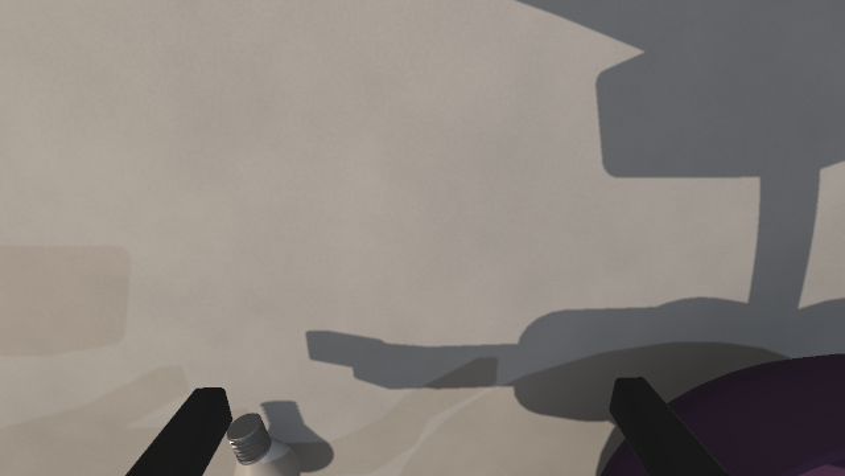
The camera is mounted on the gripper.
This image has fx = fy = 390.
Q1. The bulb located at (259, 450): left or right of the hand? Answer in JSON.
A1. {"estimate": "left"}

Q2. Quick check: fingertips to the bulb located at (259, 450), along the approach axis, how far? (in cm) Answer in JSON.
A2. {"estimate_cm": 1.7}

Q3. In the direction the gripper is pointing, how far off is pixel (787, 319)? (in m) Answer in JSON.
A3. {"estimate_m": 0.036}

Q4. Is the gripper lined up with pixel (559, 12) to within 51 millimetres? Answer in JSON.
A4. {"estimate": false}

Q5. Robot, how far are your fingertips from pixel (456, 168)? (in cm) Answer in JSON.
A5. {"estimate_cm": 6.7}

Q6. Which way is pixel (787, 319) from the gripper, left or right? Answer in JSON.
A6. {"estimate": "right"}

